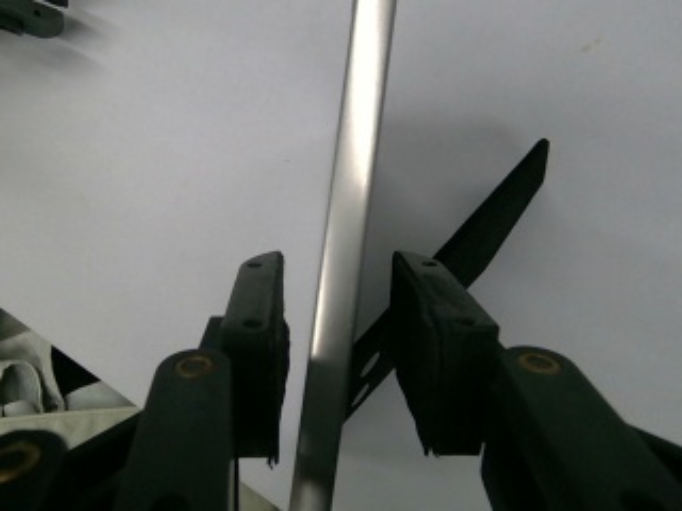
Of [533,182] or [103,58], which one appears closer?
[533,182]

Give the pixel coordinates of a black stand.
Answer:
(499, 209)

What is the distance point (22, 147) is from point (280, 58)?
170 mm

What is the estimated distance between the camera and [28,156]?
10.39 inches

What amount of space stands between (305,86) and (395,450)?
18.2cm

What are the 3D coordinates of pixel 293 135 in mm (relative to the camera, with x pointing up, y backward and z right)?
(61, -233, -25)

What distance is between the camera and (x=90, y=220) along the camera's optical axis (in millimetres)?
254

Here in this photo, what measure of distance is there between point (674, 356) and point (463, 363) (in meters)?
0.17

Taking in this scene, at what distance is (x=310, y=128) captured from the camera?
0.23 m

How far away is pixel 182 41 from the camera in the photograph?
0.811 feet

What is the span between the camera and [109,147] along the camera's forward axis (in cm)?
25.4

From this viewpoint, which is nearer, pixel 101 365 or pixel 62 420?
pixel 101 365

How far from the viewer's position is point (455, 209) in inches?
8.56

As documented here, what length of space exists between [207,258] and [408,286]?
0.559 feet

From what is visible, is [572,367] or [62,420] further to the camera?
[62,420]

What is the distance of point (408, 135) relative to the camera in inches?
8.77

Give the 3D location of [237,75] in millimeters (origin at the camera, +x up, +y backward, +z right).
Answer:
(95, -240, -55)

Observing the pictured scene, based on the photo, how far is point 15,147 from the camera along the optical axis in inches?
10.47
